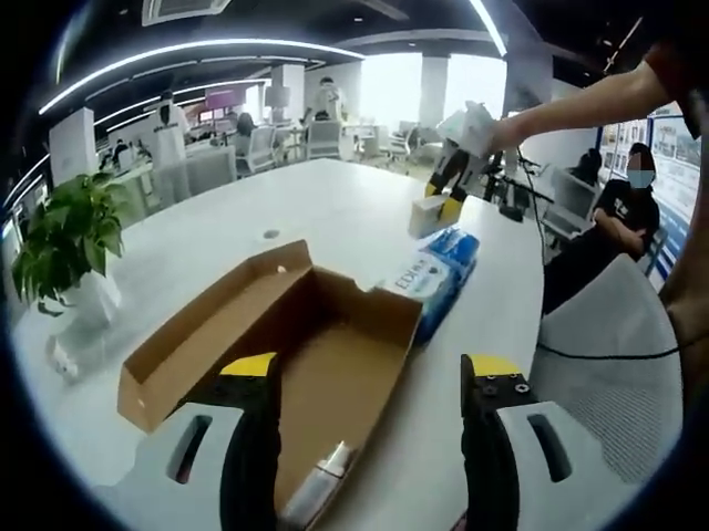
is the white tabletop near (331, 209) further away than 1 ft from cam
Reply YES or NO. YES.
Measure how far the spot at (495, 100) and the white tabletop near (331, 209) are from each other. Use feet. 15.1
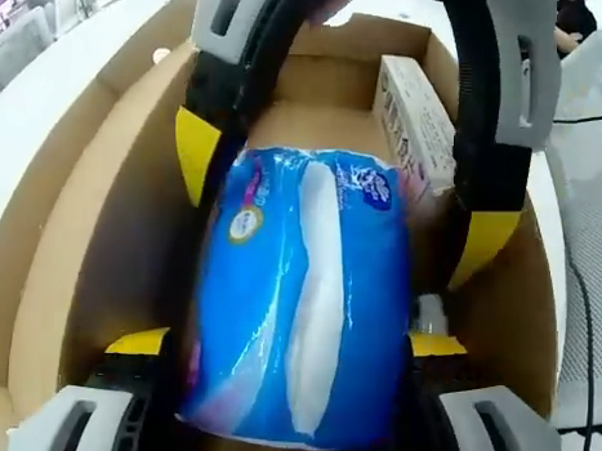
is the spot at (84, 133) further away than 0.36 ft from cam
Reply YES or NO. YES.
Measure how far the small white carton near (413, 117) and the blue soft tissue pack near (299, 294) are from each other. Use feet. 0.4
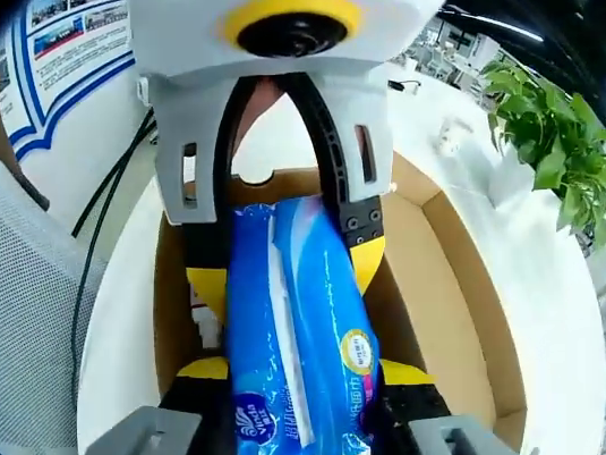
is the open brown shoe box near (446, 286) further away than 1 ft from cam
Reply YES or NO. NO.
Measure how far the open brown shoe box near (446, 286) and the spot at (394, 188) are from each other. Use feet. 0.4
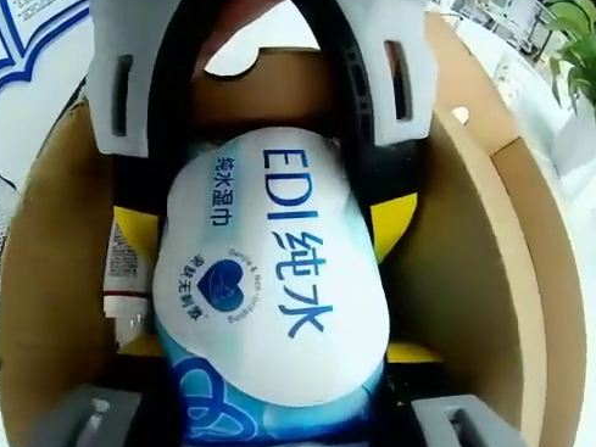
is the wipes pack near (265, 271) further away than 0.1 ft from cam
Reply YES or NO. YES.
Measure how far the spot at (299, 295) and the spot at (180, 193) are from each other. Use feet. 0.2
